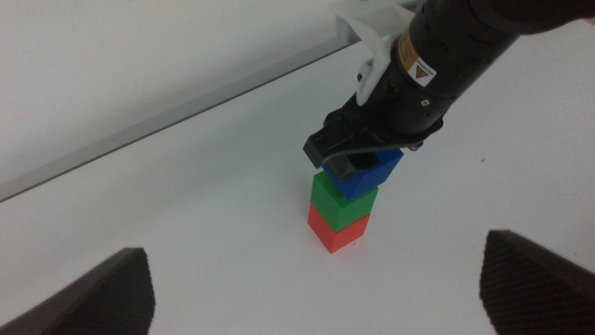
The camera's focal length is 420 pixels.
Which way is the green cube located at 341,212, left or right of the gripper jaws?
Relative to my fingers, the green cube located at 341,212 is on my right.
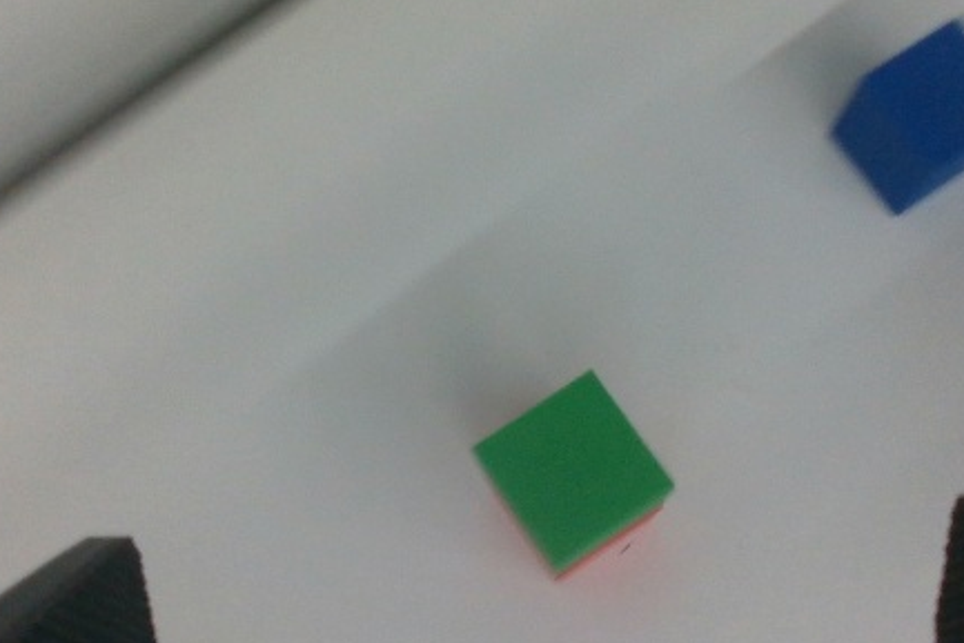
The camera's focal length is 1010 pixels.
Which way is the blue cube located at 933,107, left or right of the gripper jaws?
Relative to my fingers, the blue cube located at 933,107 is on my right.
